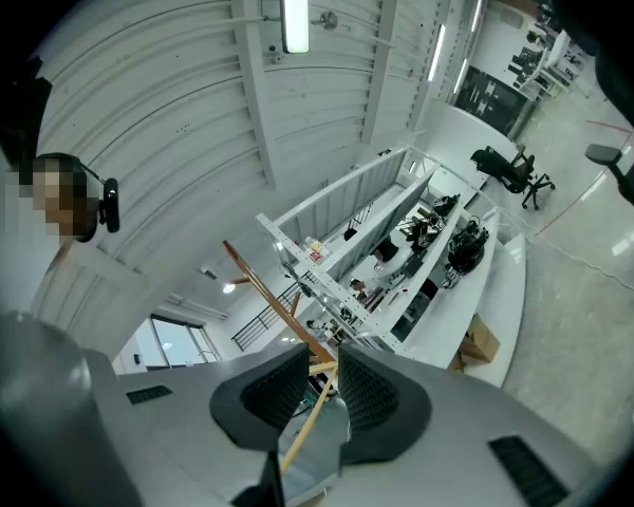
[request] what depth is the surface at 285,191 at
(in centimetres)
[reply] About 221.2 cm from the camera.
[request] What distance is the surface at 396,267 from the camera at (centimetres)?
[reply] The surface at 396,267 sits about 111.5 cm away.
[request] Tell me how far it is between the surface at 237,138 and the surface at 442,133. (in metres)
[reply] I get 5.230 m.
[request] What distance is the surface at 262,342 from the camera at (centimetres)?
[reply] About 532.3 cm from the camera.
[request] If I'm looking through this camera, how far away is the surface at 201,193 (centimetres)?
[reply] Maybe 136.5 cm.
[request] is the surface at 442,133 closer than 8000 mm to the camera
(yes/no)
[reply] yes
